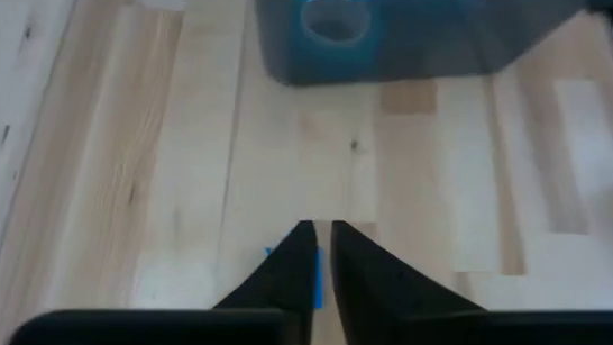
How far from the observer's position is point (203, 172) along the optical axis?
0.711 ft

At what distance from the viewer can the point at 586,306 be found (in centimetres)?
21.2

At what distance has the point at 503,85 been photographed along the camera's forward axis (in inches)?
10.17

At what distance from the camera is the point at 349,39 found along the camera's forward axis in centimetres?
20.5

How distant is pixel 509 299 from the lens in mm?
208

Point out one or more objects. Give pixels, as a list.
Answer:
- loose roll [317,279]

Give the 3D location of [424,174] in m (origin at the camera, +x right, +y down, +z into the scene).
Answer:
(0.073, 0.001, 0.230)

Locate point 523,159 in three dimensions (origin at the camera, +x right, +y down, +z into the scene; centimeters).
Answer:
(14.1, -0.9, 24.0)

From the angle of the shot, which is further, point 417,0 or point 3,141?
point 3,141

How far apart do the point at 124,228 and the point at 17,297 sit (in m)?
0.063

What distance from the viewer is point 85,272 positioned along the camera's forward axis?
0.191m

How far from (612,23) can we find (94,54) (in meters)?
0.383

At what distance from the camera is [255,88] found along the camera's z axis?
0.240m

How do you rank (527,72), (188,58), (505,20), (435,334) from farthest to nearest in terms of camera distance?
(527,72), (188,58), (505,20), (435,334)

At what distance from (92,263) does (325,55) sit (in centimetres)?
17.6

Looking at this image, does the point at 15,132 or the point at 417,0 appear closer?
the point at 417,0

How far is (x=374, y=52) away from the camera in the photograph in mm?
218

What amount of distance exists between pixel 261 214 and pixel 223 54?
11.4 centimetres
